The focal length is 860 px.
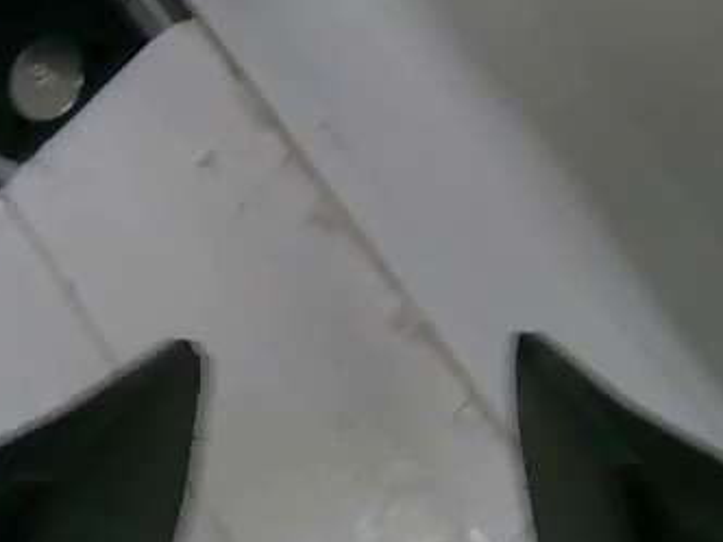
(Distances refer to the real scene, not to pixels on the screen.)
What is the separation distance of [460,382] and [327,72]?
0.107 m

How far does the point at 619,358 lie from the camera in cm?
24.4

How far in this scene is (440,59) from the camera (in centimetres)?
26.3

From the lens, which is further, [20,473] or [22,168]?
[22,168]

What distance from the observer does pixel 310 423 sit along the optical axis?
0.274 meters

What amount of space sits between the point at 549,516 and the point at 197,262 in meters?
0.197

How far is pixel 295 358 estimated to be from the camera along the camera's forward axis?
276 mm

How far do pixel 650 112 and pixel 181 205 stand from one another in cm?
15.3

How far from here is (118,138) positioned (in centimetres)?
30.1

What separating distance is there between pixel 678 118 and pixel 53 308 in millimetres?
217

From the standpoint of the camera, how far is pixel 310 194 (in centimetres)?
27.6

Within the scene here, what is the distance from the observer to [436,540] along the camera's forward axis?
259 millimetres

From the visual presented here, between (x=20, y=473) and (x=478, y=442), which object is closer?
(x=20, y=473)

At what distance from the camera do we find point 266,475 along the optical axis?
278 millimetres

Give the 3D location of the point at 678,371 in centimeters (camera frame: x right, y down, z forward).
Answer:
(8.8, 2.8, 23.8)

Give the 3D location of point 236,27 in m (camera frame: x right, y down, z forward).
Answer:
(-0.042, -0.082, 0.288)

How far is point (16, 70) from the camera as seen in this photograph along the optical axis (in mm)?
315

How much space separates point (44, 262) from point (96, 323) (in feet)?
0.102

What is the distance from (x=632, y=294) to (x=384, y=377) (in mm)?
78

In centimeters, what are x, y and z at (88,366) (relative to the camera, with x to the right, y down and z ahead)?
(-9.5, 3.3, 30.2)
